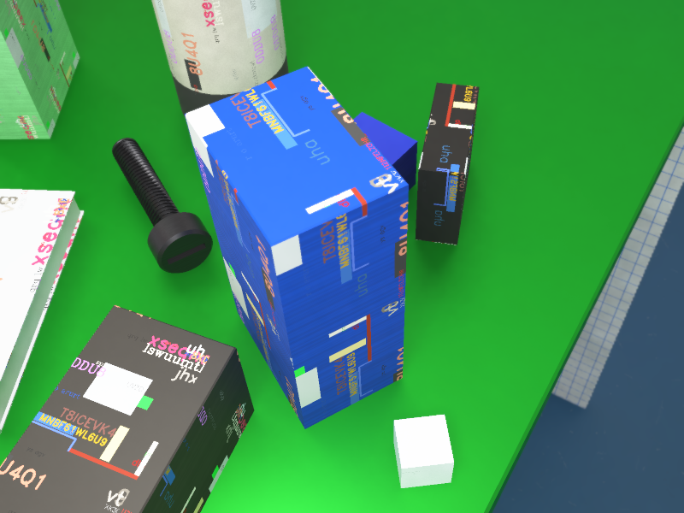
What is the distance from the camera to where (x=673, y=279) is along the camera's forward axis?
1.638 meters

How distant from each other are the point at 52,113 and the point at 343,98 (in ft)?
0.739

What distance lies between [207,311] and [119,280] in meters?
0.067

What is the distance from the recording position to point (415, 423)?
1.372 ft

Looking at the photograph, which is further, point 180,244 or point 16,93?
point 16,93

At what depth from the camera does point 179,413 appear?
37.9cm

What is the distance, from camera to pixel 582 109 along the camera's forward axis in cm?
60.0

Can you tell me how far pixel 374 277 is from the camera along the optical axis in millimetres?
372

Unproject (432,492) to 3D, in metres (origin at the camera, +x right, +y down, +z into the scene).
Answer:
(0.048, 0.127, 0.423)

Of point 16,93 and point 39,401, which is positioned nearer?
point 39,401

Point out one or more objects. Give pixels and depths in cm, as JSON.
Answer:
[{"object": "box", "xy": [445, 163], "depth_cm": 47.7}, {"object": "bolt", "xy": [172, 227], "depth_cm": 49.6}, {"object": "block", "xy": [423, 451], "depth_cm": 40.8}]

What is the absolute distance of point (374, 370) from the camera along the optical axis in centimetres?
44.0

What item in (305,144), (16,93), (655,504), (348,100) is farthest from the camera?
(655,504)

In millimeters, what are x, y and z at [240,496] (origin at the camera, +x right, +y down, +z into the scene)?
(-55, 129, 426)

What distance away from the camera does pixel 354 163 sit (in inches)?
13.46

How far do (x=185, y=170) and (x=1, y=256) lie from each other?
0.461ft

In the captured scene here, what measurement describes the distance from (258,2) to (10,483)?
0.333 metres

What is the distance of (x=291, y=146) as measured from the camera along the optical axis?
13.78 inches
